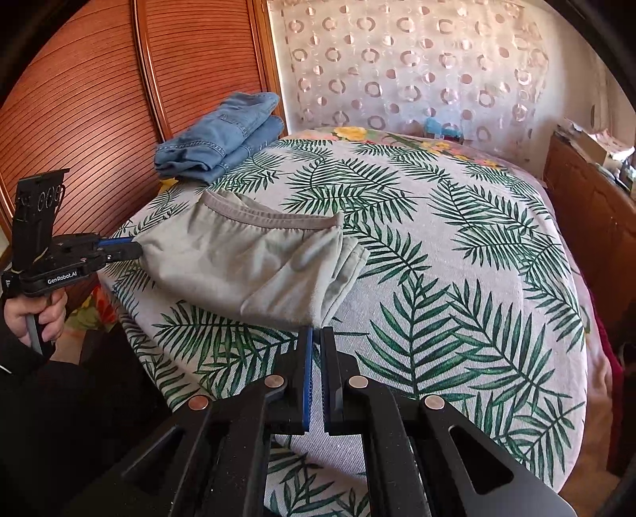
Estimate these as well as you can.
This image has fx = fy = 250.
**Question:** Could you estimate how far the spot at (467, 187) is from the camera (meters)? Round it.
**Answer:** ~0.30 meters

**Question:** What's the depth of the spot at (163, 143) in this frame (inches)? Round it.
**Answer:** ~15 inches

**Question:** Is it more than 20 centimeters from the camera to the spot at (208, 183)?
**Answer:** yes

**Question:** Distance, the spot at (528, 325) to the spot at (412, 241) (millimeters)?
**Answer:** ~141 millimeters

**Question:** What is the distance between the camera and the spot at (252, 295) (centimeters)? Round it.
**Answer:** ~17 centimeters

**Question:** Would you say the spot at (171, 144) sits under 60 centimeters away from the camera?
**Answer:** yes

